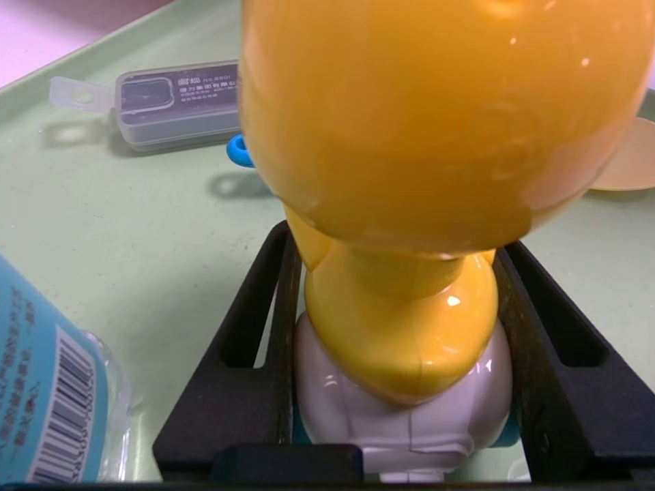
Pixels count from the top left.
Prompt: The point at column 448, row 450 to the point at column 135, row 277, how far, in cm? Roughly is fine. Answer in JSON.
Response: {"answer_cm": 11}

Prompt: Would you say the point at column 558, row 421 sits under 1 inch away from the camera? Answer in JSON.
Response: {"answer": false}

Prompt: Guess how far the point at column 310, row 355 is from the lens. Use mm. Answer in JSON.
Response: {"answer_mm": 96}

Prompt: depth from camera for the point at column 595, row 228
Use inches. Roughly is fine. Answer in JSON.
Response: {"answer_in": 6}

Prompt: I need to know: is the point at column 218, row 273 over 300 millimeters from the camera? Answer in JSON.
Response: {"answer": false}

